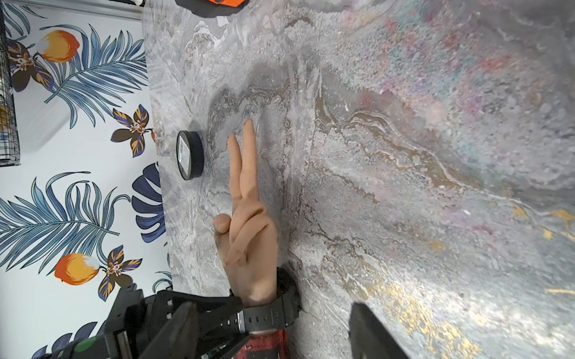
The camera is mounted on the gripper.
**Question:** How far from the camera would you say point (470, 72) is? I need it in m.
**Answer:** Approximately 0.150 metres.

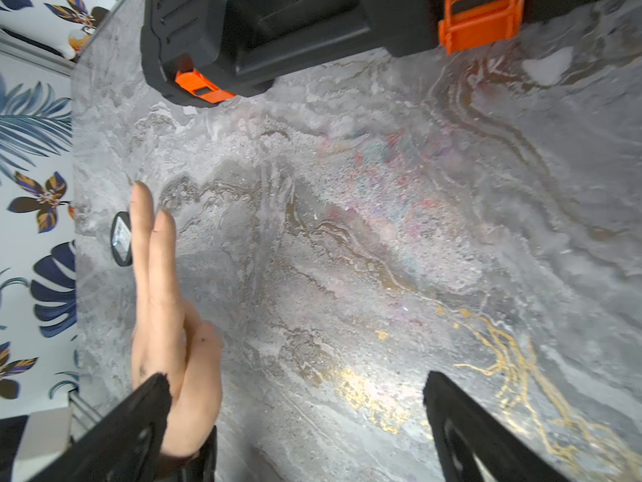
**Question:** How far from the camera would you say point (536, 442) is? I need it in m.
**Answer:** Approximately 0.172 metres.

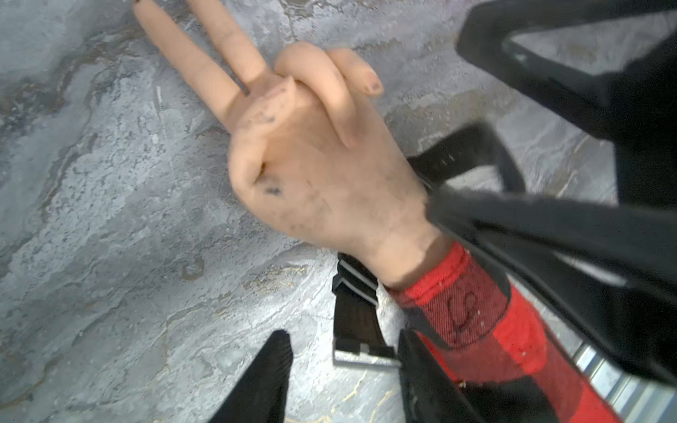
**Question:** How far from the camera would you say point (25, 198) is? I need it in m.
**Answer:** Approximately 0.153 metres.

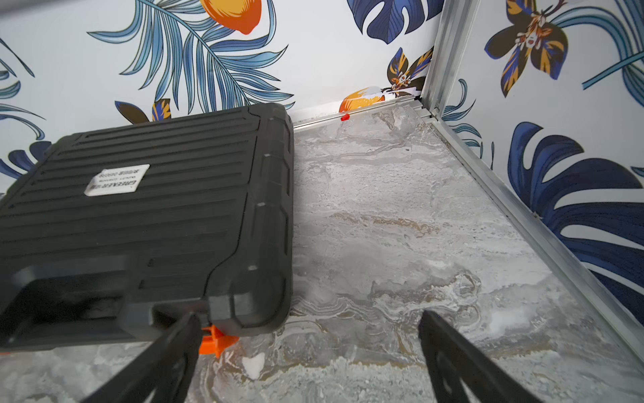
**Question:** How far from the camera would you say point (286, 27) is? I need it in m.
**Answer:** Approximately 0.353 metres.

